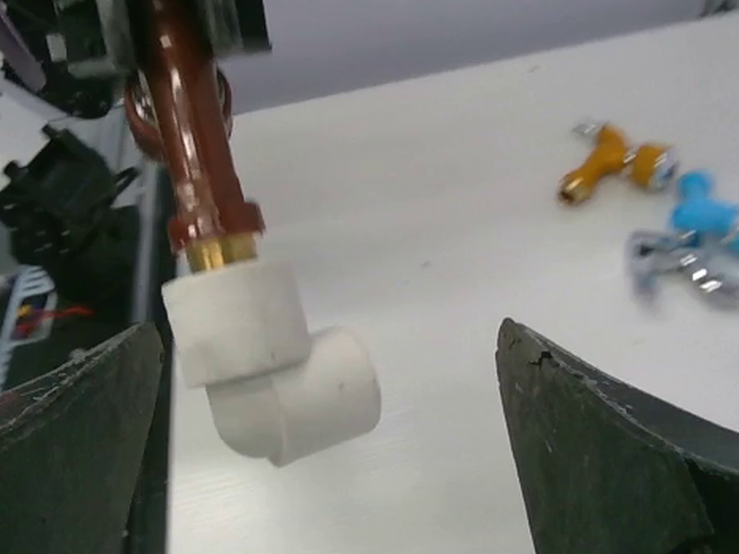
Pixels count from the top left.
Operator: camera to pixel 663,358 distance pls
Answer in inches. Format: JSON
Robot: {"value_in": 17.9}
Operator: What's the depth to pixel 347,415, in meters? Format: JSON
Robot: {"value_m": 0.173}
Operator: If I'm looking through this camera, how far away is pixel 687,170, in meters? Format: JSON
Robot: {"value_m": 0.576}
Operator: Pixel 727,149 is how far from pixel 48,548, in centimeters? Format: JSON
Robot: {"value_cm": 65.0}
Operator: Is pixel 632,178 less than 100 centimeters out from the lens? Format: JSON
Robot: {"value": true}
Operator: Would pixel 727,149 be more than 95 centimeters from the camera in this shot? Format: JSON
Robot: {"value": false}
